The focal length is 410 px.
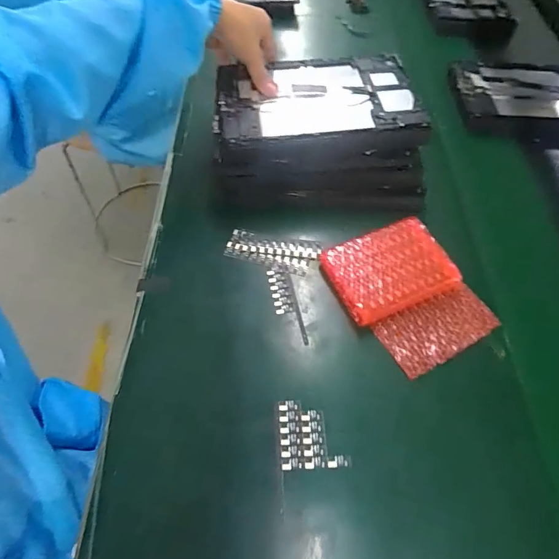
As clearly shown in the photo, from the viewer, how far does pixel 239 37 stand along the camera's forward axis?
1.484 ft

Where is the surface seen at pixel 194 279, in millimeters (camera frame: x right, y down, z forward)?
(-94, 0, 455)

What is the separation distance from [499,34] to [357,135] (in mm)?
507

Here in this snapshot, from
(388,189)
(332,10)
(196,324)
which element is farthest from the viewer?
(332,10)

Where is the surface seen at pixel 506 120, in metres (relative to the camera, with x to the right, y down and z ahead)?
(0.334, -0.234, 0.608)

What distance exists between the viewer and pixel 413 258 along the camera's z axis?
1.448ft

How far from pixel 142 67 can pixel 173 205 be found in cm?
16.9

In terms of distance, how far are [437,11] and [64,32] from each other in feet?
2.288

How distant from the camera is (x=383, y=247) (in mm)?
453

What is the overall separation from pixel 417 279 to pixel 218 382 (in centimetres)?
22.9

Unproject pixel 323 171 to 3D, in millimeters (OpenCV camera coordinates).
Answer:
(52, -127, 486)

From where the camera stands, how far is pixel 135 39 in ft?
1.299

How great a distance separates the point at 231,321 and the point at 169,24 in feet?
0.979

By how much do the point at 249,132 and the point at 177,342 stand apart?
0.791ft

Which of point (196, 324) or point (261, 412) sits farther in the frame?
point (196, 324)

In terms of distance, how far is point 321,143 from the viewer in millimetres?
460

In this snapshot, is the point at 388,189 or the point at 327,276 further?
the point at 388,189

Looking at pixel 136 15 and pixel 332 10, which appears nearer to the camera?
pixel 136 15

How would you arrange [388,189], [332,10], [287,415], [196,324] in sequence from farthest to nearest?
[332,10] > [388,189] > [196,324] > [287,415]

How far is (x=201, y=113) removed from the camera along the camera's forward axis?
60.6cm

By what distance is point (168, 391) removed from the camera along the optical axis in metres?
0.396

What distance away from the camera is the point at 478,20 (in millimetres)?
760

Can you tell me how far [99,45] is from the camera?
37.1cm
